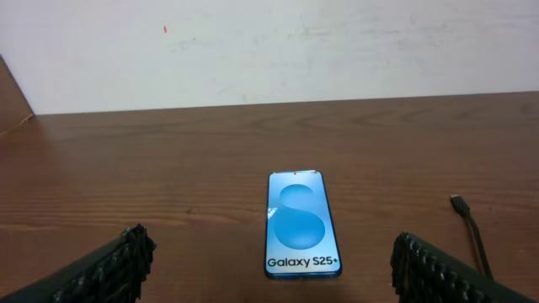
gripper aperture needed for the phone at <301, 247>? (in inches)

Approx. 2.9 inches

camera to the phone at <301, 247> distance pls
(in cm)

Approx. 27.9 centimeters

